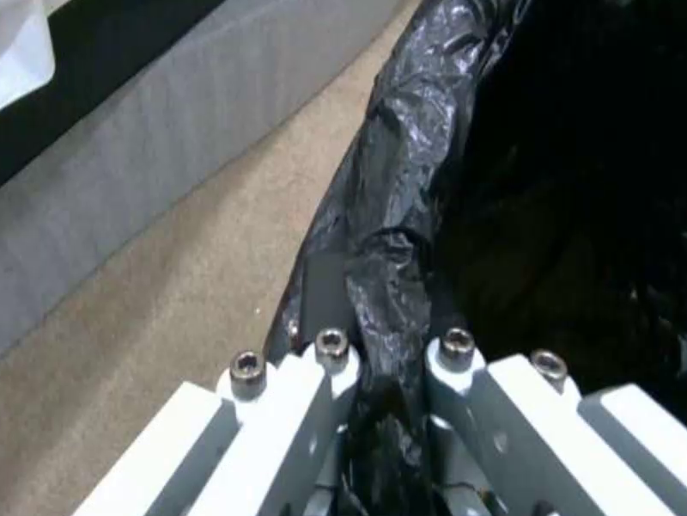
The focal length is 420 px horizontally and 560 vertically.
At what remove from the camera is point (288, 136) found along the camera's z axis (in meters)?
0.67

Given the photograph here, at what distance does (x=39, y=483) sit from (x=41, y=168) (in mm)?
227

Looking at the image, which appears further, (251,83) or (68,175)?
(251,83)

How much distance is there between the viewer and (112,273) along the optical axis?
0.51 meters

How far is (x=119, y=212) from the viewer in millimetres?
490

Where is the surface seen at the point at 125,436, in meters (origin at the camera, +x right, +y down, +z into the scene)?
(-0.226, 0.139, 0.428)

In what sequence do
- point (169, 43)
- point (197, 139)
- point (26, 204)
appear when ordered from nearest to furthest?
point (26, 204), point (169, 43), point (197, 139)

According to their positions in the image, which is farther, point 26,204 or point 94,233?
point 94,233

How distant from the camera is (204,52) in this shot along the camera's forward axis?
1.571ft

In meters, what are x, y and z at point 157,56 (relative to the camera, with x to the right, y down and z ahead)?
(-0.196, -0.160, 0.430)

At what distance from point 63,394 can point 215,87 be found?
31.5 centimetres

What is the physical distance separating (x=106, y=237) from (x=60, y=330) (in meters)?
0.09

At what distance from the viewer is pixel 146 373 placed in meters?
0.46

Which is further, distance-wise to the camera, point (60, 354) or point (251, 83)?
point (251, 83)

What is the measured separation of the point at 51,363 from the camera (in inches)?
17.63

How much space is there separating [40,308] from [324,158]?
0.41m

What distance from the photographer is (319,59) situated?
674 millimetres

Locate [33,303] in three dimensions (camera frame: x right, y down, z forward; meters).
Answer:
(-0.339, 0.037, 0.442)

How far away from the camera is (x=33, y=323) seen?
0.46 metres

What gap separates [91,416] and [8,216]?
6.72 inches

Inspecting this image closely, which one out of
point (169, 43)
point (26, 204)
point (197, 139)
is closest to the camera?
point (26, 204)

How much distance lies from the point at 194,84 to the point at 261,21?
0.359 feet

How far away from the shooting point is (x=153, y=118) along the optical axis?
1.527 feet
